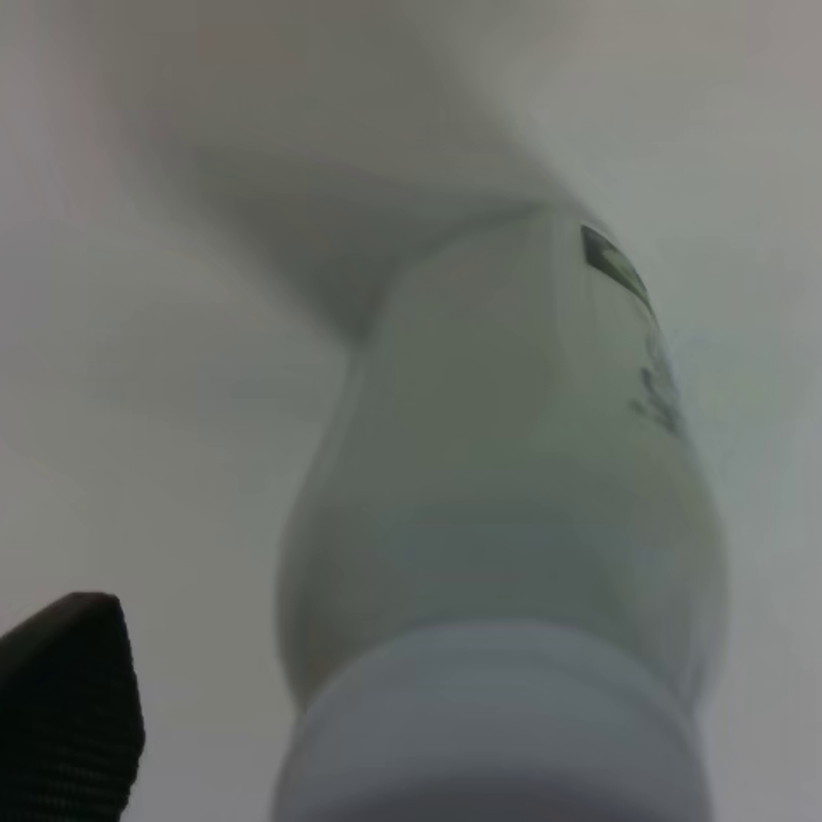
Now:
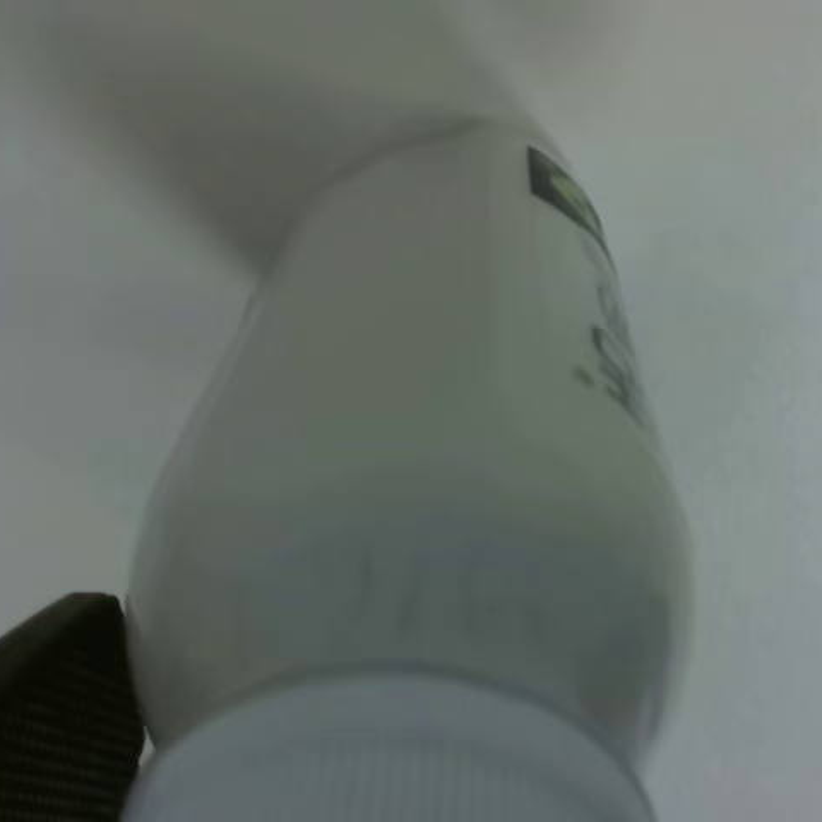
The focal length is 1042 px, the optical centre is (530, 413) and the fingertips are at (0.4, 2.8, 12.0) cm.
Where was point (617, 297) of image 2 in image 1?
[661, 346]
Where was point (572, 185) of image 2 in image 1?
[620, 256]
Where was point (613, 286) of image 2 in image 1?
[658, 338]
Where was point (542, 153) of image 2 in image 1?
[593, 230]
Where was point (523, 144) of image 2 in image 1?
[577, 224]
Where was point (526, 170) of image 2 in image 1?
[581, 246]
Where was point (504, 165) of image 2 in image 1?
[558, 241]
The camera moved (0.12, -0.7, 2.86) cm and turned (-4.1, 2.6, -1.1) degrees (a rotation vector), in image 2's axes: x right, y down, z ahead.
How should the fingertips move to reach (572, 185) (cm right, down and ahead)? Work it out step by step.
Match in image 1: (620, 256)
Lens distortion: small
With the camera's turn undone = (620, 256) rotated by (4.1, -2.6, 1.1) degrees = (577, 181)
Shift in x = 577 − 572 = 5 px, too small to triangulate
Depth by eye ≈ 17.6 cm
Right of the camera = (x − centre x) × depth ÷ focal length = (572 − 530) × 17.6 ÷ 1042 = 0.7 cm
Down from the camera = (y − centre y) × depth ÷ focal length = (185 − 413) × 17.6 ÷ 1042 = -3.9 cm
Offset = (right, down, depth) − fingertips = (0.7, -3.9, 17.6) − (0.4, 2.8, 12.0) = (0.3, -6.7, 5.6) cm
Between the fingers? no
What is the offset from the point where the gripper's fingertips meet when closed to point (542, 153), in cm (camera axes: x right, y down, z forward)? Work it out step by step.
Match in image 1: (593, 230)
Lens distortion: small
With the camera's turn undone = (593, 230) rotated by (4.1, -2.6, 1.1) degrees = (550, 153)
Shift in x = 550 − 542 = 8 px, too small to triangulate
Depth by eye ≈ 17.6 cm
Right of the camera = (x − centre x) × depth ÷ focal length = (542 − 530) × 17.6 ÷ 1042 = 0.2 cm
Down from the camera = (y − centre y) × depth ÷ focal length = (153 − 413) × 17.6 ÷ 1042 = -4.4 cm
Offset = (right, down, depth) − fingertips = (0.2, -4.4, 17.6) − (0.4, 2.8, 12.0) = (-0.2, -7.2, 5.6) cm
Between the fingers? no
